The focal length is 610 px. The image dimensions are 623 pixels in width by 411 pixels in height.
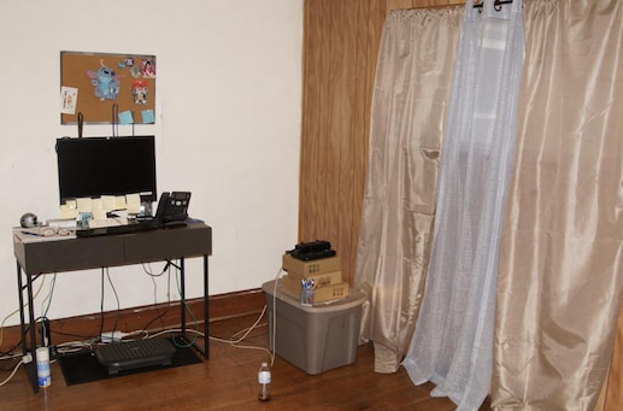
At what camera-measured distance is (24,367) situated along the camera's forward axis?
355 cm

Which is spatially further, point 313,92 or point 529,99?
point 313,92

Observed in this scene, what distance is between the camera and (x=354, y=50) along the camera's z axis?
3990 mm

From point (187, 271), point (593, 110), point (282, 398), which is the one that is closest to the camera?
point (593, 110)

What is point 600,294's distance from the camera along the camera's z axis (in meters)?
2.67

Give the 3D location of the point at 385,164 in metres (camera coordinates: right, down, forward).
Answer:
(0.44, -0.25, 3.68)

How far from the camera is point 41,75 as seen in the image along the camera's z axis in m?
3.62

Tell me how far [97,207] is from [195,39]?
1316mm

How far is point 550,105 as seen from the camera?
9.15ft

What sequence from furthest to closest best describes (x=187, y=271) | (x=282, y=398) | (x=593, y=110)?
(x=187, y=271) → (x=282, y=398) → (x=593, y=110)

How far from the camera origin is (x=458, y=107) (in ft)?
10.6

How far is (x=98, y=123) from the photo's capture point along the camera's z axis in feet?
12.5

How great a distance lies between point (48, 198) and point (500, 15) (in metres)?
2.79

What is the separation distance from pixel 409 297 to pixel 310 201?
1262 mm

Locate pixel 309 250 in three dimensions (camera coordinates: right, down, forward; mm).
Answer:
(-14, 266, 3669)

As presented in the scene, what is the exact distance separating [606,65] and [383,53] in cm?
137

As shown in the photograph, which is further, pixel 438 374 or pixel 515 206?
pixel 438 374

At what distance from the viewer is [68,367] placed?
3.57 m

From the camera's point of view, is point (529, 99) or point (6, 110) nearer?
point (529, 99)

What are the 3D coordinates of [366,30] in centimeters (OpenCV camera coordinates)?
(35, -111, 387)

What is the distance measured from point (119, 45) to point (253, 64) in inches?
36.7

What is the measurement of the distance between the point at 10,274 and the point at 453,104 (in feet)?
9.06

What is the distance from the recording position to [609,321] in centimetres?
266
